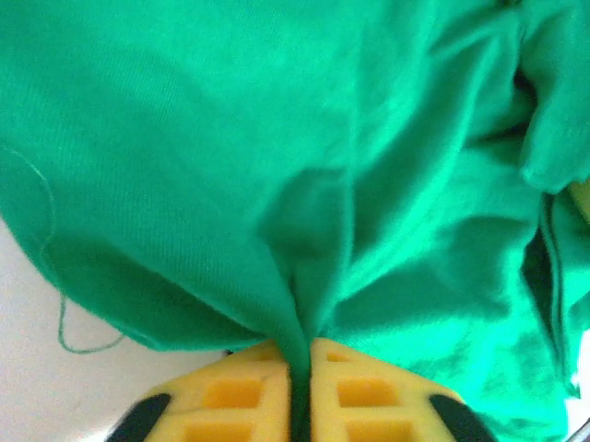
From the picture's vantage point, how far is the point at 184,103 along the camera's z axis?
0.328 ft

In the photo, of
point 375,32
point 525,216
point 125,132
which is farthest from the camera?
point 525,216

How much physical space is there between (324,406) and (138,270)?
0.059 meters

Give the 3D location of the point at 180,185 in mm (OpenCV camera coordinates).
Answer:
(-30, -10, 98)

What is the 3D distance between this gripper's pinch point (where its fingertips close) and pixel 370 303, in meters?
0.035

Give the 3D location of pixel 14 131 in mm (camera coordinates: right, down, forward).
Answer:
(-64, -21, 83)

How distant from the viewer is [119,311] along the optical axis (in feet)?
0.304

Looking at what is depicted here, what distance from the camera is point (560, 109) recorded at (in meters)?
0.140

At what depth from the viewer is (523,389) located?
0.145 m

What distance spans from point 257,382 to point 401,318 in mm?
62

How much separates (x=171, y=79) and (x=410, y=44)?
8.3 centimetres

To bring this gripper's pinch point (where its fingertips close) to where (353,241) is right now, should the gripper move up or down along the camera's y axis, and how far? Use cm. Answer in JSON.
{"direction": "up", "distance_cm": 2.8}

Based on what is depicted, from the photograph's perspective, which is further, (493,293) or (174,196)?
(493,293)

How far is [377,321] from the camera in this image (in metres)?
0.115

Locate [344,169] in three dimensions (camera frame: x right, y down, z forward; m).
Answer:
(0.017, -0.018, 0.120)

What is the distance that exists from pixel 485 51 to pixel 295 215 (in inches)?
3.87

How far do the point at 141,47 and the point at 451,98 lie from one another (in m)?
0.103

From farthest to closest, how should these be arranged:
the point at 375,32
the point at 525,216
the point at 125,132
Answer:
1. the point at 525,216
2. the point at 375,32
3. the point at 125,132

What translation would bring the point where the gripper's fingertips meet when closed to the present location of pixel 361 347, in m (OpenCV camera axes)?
(0.020, 0.005, 0.020)

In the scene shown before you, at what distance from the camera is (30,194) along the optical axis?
85 mm

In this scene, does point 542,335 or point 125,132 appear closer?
point 125,132

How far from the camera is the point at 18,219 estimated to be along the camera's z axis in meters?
0.085

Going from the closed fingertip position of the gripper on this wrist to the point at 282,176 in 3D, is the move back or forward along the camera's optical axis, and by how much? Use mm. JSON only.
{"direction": "forward", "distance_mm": 20}

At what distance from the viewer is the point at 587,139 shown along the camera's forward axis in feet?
0.457

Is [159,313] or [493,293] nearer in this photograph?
[159,313]

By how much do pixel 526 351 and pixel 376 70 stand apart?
12.6 cm

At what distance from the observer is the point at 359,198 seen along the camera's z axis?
12.2 centimetres
